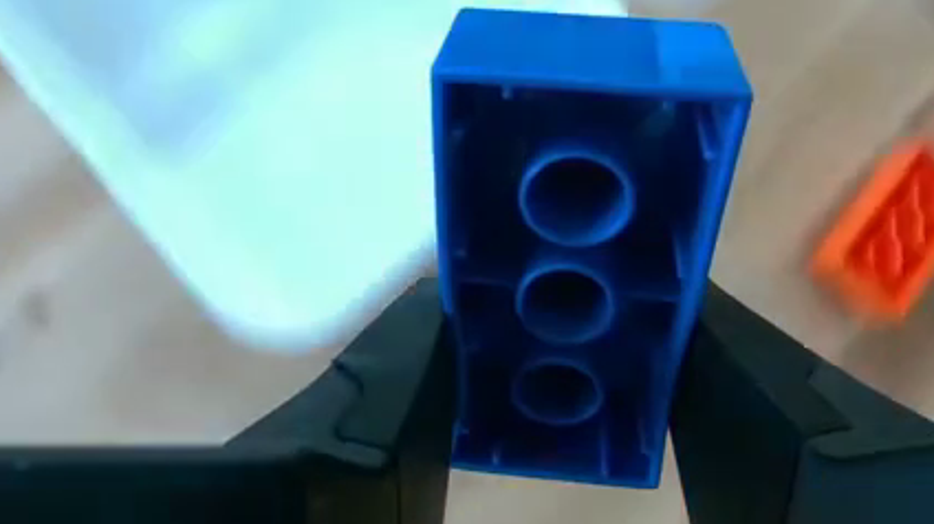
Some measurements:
<question>Cropping in from just one edge, from which edge, bottom or top, would the orange-yellow block seen at 880,256 survive longer than the blue block seen at 591,106?</question>
<answer>top</answer>
<question>With the camera turning leftward, would whatever is at the centre of the current view leave the shot later or earlier than the orange-yellow block seen at 880,256?</question>
<answer>later</answer>
<question>If the frame were rotated by two half-turns, where would the orange-yellow block seen at 880,256 sit relative to the blue block seen at 591,106, right or left?</question>
<answer>right</answer>
<question>Which is safer from a crop that removes the bottom part of the photo, the blue block seen at 591,106 or the orange-yellow block seen at 880,256?</question>
<answer>the blue block</answer>
